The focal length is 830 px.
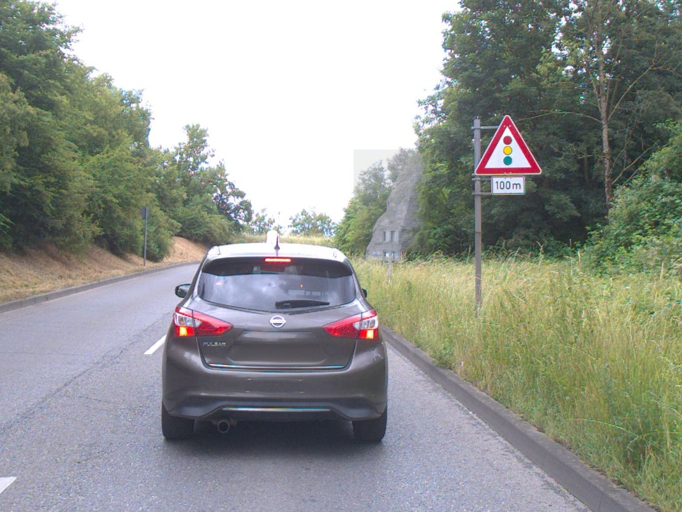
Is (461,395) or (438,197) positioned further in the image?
(438,197)

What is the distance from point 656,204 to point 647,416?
18675mm

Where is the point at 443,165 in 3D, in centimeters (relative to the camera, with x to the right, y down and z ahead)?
(483, -407, 3928)

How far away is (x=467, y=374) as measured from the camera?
29.8 ft

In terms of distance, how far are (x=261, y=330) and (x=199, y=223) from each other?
2618 inches

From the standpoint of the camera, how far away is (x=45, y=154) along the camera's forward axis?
86.6 feet

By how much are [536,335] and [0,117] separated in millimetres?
12896

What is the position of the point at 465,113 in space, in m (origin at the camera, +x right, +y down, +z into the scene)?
(4.78, -5.23, 32.15)

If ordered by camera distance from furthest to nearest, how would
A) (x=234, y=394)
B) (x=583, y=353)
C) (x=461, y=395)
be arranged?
(x=461, y=395), (x=583, y=353), (x=234, y=394)

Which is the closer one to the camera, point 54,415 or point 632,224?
point 54,415

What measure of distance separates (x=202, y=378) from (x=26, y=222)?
2323 cm

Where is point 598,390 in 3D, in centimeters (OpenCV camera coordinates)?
(176, 87, 579)

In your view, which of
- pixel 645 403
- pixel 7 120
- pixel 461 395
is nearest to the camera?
pixel 645 403

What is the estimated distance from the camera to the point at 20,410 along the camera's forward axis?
24.2 feet

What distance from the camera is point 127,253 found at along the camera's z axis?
4219 cm

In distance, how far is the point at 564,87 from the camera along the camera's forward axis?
3058 centimetres

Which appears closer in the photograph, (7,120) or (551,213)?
(7,120)

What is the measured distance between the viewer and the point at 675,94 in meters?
33.0

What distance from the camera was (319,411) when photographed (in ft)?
19.6

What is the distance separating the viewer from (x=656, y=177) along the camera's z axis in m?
22.7

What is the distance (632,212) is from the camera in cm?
2240

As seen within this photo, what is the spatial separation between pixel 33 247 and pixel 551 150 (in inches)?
751

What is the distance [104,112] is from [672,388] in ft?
111
